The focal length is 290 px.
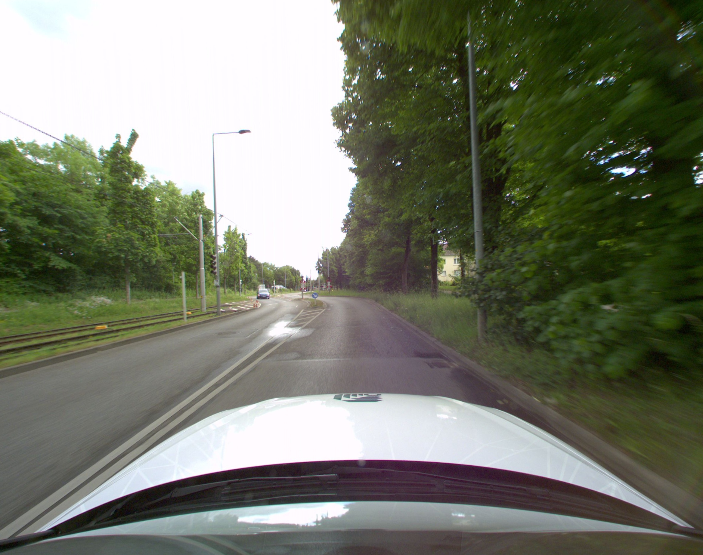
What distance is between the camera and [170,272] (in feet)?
109

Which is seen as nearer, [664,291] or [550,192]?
[664,291]

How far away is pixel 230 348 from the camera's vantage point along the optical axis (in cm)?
725

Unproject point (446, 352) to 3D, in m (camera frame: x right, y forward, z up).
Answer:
(1.97, 6.02, -1.54)

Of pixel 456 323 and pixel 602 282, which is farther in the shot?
pixel 456 323

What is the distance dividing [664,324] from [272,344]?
7.22 metres

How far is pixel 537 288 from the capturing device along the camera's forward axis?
5.36m

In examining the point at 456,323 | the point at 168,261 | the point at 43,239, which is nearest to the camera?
the point at 456,323

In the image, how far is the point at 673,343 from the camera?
10.9 ft

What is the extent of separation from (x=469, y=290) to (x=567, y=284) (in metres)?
1.87

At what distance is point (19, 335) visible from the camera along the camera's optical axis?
1204 centimetres

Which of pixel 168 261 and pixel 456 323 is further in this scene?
pixel 168 261

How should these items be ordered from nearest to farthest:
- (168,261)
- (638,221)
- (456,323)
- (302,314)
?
(638,221), (456,323), (302,314), (168,261)

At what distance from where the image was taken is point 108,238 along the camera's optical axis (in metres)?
20.1

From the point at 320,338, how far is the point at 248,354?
2.16 metres

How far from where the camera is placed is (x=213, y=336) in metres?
9.09

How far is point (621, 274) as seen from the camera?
373 centimetres

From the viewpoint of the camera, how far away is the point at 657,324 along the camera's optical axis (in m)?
3.48

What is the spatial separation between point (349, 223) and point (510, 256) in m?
33.4

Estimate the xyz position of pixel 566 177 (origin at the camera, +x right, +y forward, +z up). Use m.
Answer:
(2.85, 3.87, 1.30)

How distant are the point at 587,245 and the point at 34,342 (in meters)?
16.3

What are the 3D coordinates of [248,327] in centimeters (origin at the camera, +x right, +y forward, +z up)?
(-388, 1094, -186)

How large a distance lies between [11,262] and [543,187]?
28.8 metres
